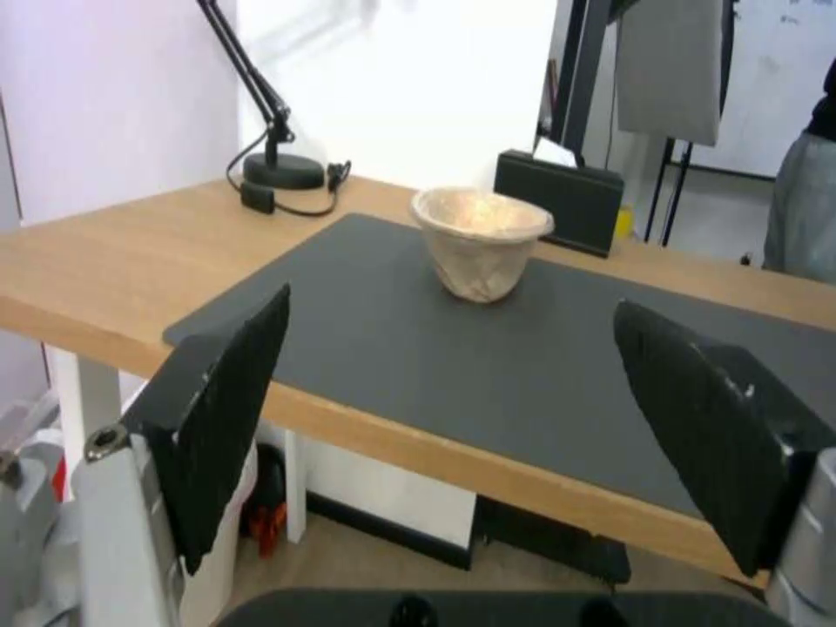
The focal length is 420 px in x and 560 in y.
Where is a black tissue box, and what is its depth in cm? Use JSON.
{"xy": [582, 197], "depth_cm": 66.7}
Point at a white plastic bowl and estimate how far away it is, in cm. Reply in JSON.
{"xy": [475, 253], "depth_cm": 40.0}
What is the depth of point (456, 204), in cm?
54.0
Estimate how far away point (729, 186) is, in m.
2.46
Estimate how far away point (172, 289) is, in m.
0.39
